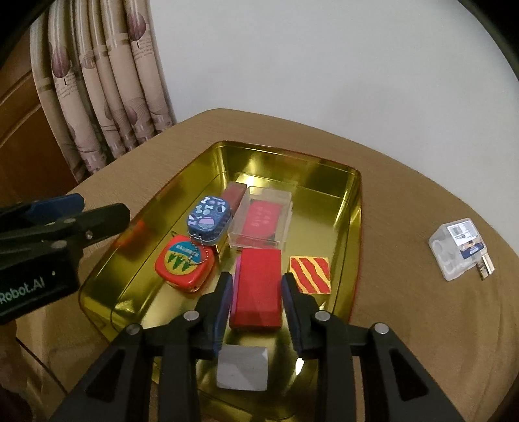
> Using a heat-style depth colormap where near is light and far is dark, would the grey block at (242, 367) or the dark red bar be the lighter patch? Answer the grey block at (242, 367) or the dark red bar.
The grey block
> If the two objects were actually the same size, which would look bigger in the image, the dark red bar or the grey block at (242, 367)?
The grey block
